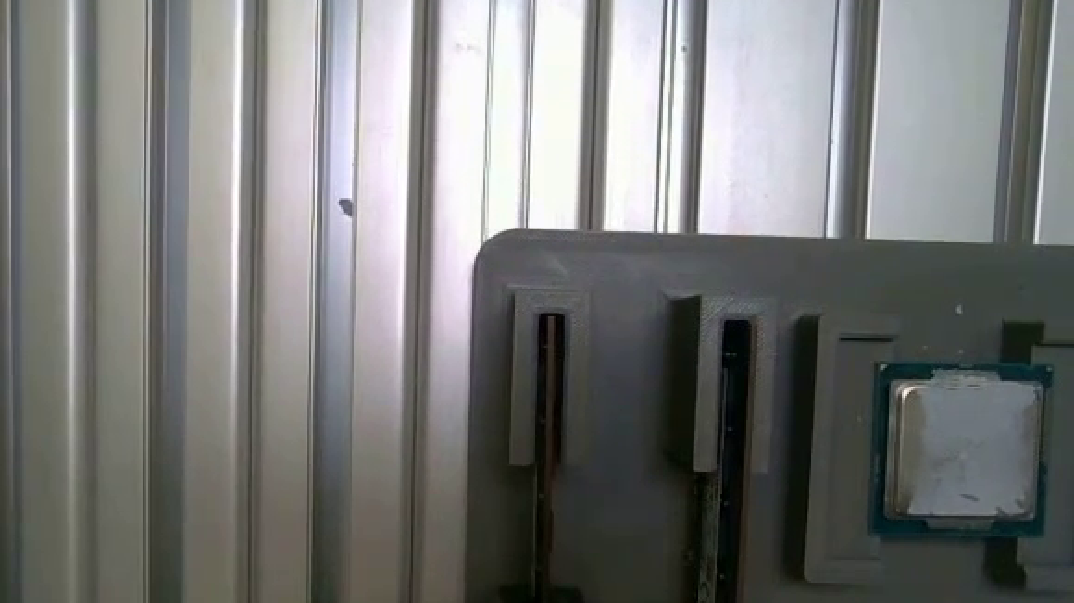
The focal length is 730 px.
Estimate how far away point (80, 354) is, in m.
0.17
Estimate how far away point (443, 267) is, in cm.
16.8
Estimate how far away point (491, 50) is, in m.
0.17
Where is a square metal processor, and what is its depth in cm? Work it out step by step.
Pixel: (960, 430)
Edges: (960, 533), (963, 367)
Span in the image = √((963 − 960)² + (533 − 367)²) = 166 px
Actual span ≈ 3.5 cm
Depth = focal length × actual span / span in the image = 730 × 3.5 / 166 = 15.4 cm
